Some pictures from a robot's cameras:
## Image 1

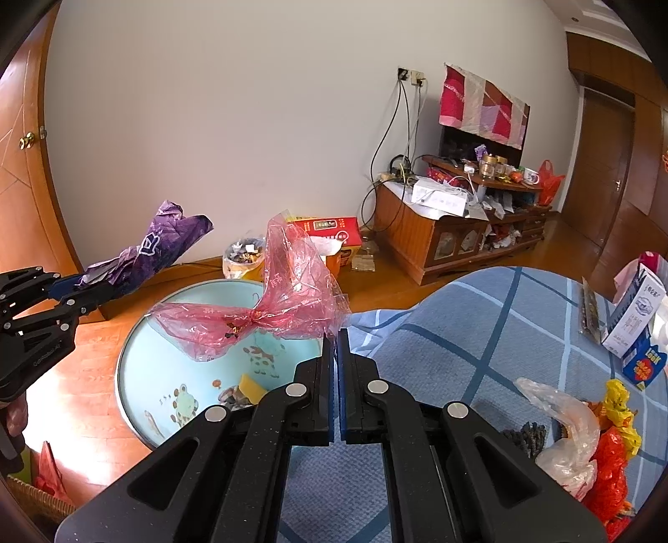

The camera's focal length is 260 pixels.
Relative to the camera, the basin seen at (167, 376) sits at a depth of 26.9 cm.
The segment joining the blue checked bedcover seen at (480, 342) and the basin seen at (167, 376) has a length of 37.2 cm.
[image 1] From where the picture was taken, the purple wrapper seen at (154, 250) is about 17.9 cm away.
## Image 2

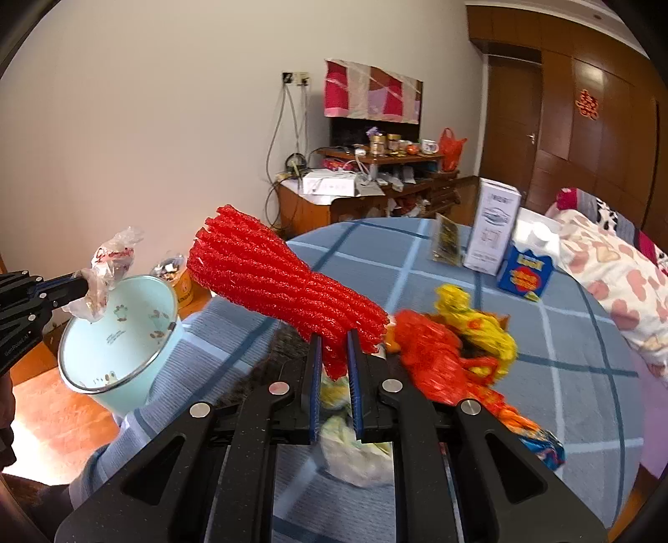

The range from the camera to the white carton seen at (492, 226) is 29.5 cm.
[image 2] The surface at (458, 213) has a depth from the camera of 215.4 cm.
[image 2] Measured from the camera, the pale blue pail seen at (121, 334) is 33.8 cm away.
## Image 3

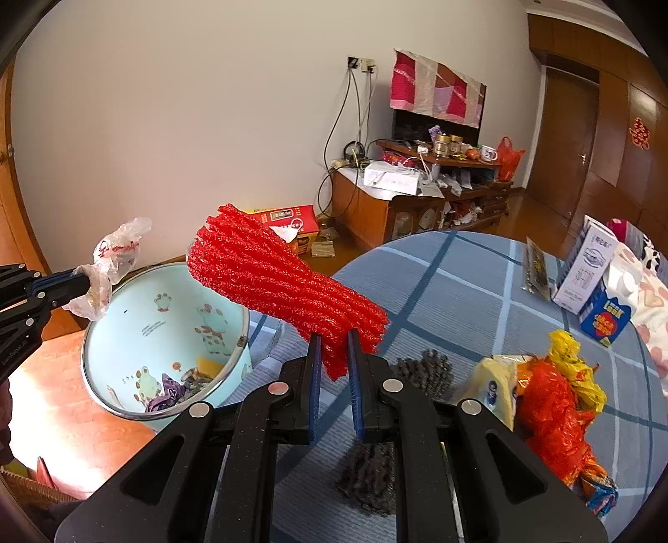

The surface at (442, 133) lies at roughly 136.5 cm from the camera.
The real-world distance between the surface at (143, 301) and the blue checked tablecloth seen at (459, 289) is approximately 42.2 cm.
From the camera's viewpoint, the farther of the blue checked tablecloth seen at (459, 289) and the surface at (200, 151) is the surface at (200, 151).
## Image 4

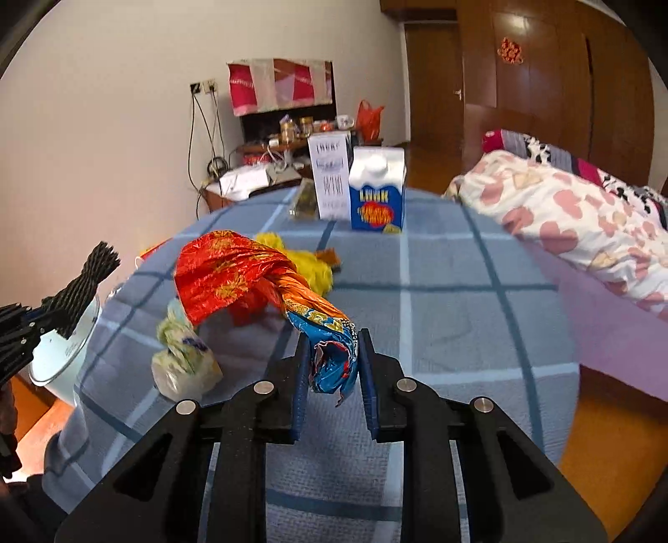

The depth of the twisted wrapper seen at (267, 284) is 14.5 cm.
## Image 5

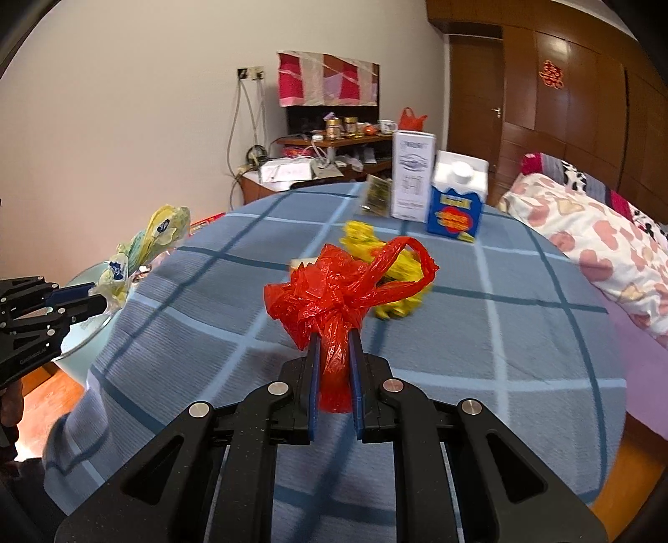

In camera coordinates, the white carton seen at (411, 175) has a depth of 32.8 cm.
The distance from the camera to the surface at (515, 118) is 202.3 cm.
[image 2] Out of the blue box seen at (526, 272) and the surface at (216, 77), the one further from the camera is the surface at (216, 77).
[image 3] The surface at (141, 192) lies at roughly 93.8 cm from the camera.
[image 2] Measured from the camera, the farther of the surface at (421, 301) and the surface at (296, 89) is the surface at (296, 89).
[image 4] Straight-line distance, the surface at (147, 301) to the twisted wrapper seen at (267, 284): 23.8 cm.
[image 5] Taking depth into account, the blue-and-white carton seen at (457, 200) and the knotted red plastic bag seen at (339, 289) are 25.4 cm apart.
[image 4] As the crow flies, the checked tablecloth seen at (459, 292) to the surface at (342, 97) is 259.2 cm.
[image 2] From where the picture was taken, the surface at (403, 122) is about 162.4 cm away.
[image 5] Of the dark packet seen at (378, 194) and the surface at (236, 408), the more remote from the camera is the dark packet seen at (378, 194).
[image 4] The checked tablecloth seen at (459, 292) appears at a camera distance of 23.9 cm.
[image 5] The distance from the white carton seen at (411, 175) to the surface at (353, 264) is 25.0 cm.
